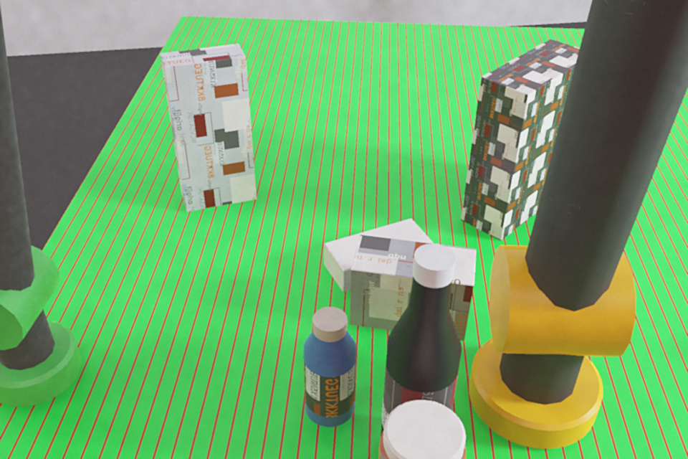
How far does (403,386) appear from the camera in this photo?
1.893 feet

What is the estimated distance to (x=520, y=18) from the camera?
315.1 cm

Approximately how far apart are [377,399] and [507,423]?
12.8 centimetres

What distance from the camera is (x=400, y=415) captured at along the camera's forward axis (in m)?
0.530

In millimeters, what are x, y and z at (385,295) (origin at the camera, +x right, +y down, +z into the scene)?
(44, 69, 754)

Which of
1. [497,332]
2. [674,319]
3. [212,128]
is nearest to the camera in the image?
[497,332]

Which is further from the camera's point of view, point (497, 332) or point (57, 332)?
point (57, 332)

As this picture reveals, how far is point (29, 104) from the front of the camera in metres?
2.554

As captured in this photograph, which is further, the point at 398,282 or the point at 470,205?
the point at 470,205

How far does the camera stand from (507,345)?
0.606m

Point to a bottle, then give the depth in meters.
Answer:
(330,369), 0.634 meters

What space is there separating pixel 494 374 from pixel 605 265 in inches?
7.34

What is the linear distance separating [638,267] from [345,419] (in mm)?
421

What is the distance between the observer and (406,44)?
137.4cm

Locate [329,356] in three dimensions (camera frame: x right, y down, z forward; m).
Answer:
(-0.013, 0.111, 0.631)

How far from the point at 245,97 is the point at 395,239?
10.41 inches

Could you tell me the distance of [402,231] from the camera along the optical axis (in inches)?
34.13

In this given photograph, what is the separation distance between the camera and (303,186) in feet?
3.273
